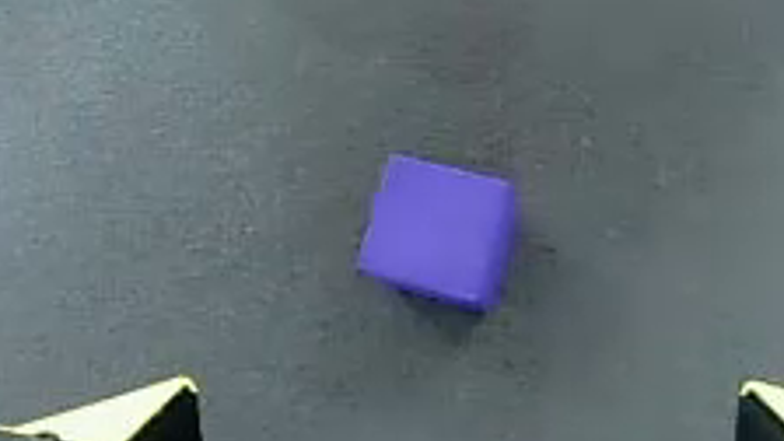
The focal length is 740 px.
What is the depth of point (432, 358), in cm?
19.1
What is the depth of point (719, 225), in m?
0.19
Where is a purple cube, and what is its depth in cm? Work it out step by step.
Pixel: (439, 232)
Endpoints: (371, 215), (513, 252)
Apparent size = sqrt((513 - 371)^2 + (252 - 215)^2) = 147 px
Actual size ≈ 3.5 cm
Distance = focal length * actual size / apparent size = 740 * 3.5 / 147 = 17.6 cm
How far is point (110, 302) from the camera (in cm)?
20.5
